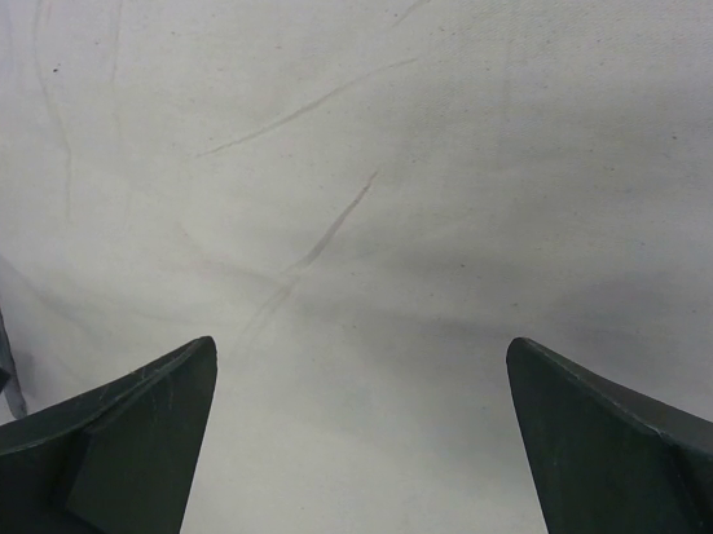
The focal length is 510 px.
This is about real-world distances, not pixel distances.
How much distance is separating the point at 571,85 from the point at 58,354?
307 mm

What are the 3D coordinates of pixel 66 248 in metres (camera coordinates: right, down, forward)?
(-0.153, -0.009, 0.271)

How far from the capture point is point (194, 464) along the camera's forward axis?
13.0cm

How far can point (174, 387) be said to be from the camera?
0.117 m

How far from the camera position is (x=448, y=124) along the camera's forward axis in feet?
0.526

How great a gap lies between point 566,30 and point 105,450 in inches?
5.82

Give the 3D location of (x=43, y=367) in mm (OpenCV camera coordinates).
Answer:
(-197, 63, 318)

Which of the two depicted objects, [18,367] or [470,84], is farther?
[18,367]

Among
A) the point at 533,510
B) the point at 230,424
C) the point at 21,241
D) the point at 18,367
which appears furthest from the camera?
the point at 18,367

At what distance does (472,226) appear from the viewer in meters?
0.165

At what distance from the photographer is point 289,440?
0.765ft

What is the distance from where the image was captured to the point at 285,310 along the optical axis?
0.696 ft

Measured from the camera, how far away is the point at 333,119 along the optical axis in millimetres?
178

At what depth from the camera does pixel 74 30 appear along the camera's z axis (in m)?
0.224

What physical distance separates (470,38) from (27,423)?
144 mm

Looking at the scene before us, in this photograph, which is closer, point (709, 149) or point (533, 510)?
point (709, 149)

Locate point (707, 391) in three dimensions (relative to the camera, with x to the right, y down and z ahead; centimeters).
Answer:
(10.4, 3.7, 14.5)

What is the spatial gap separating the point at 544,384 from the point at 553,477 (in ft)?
0.069

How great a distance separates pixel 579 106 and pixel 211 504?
263 mm

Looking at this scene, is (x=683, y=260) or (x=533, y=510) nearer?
(x=683, y=260)

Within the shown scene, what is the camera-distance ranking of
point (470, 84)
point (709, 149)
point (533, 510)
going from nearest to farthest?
point (709, 149)
point (470, 84)
point (533, 510)

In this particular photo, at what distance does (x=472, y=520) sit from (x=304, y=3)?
201mm

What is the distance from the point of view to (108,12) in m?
0.213
